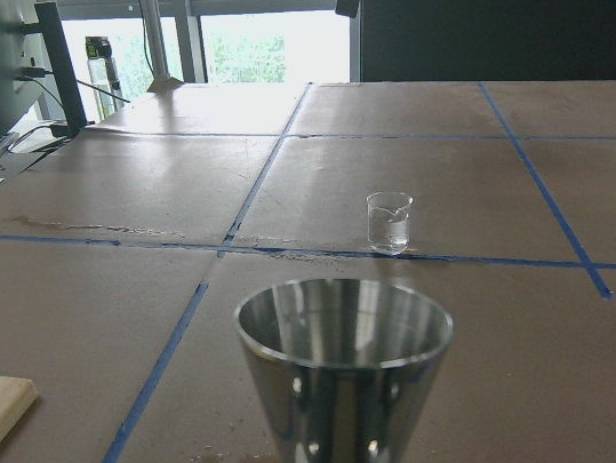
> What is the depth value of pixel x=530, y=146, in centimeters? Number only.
87.4
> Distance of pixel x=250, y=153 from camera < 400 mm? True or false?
false
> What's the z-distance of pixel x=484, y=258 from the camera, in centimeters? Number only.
58.6
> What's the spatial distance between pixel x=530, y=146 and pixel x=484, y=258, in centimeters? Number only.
37.5
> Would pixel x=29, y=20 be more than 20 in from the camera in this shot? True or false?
true
